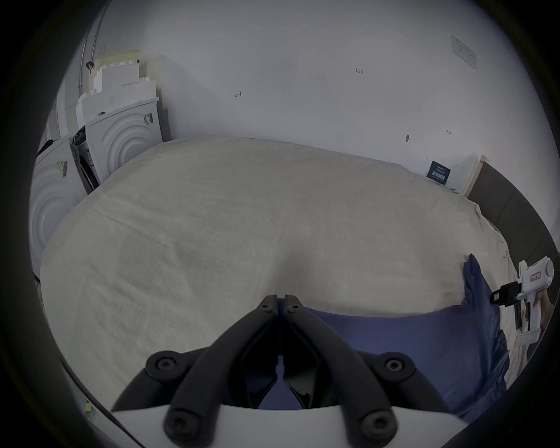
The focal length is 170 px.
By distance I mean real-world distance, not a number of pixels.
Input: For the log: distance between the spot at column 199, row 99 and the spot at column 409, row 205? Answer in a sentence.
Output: Measured point to point, the spot at column 199, row 99 and the spot at column 409, row 205 are 124.8 centimeters apart.
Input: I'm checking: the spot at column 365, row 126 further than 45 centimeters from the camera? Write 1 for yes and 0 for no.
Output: 1
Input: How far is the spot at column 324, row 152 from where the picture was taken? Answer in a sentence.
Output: From the viewpoint of this photo, the spot at column 324, row 152 is 69.0 centimeters away.
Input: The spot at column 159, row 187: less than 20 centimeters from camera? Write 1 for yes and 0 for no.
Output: 0
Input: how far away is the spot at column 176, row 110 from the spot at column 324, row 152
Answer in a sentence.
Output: The spot at column 324, row 152 and the spot at column 176, row 110 sit about 109.3 centimeters from each other.
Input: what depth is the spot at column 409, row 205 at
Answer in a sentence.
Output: The camera sees the spot at column 409, row 205 at a depth of 41.6 centimeters.
